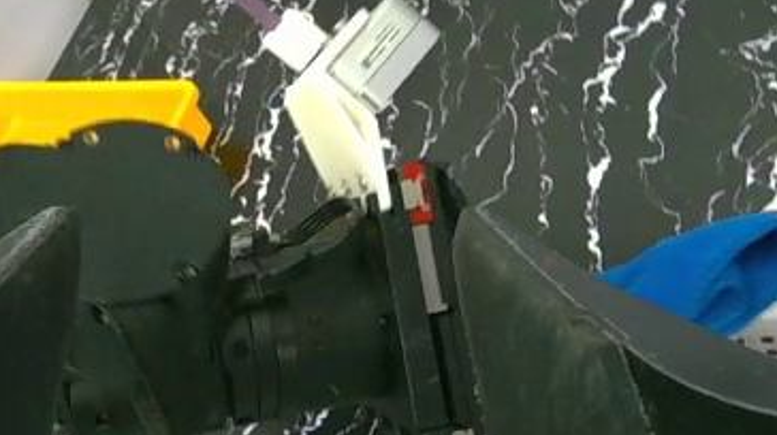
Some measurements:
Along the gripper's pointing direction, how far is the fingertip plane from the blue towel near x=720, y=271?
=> 2.4 in forward.
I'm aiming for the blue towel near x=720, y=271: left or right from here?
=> Right, that's it.
